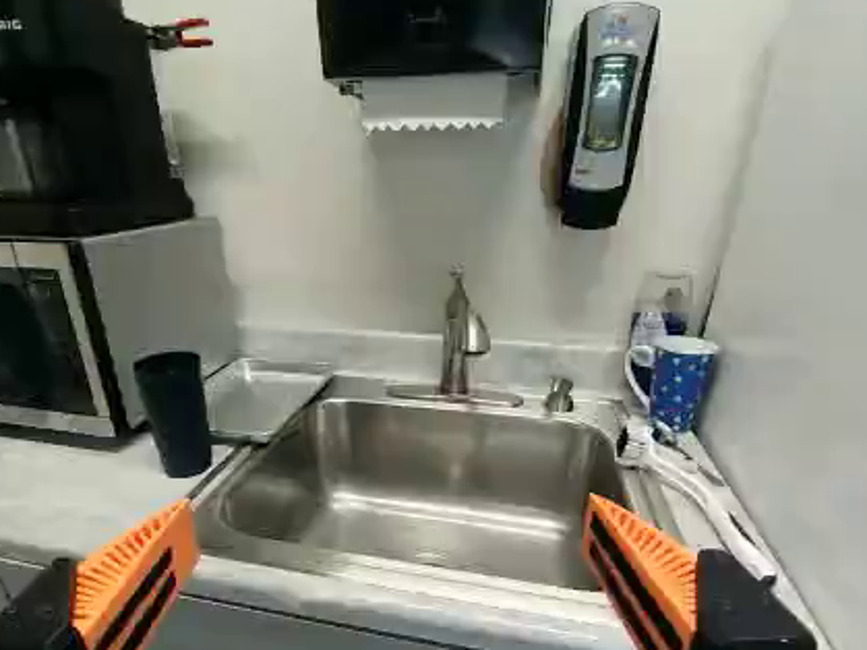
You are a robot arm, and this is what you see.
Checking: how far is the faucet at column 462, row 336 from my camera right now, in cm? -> about 88.2 centimeters
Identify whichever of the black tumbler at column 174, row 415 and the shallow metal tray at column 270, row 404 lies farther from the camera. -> the shallow metal tray
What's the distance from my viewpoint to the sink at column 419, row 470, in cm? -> about 96.5 centimeters
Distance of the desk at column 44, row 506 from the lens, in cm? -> about 66.1 centimeters
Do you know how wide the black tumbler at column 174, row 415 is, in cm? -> about 7.1 centimeters
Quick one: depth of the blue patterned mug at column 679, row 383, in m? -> about 0.775 meters
